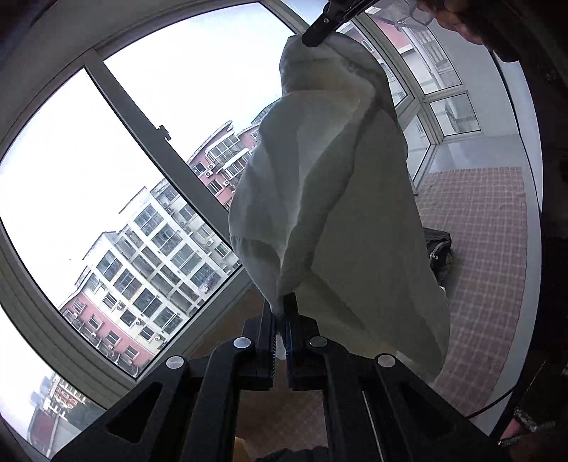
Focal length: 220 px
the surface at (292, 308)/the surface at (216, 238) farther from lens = The surface at (216, 238)
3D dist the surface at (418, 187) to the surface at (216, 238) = 110.2 cm
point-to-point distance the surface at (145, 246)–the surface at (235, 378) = 60.7 cm
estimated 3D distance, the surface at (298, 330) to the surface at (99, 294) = 68.4 cm
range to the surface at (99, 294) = 46.9 cm
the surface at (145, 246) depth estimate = 53.7 cm
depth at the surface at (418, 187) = 104.6 cm
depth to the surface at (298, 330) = 8.4 cm
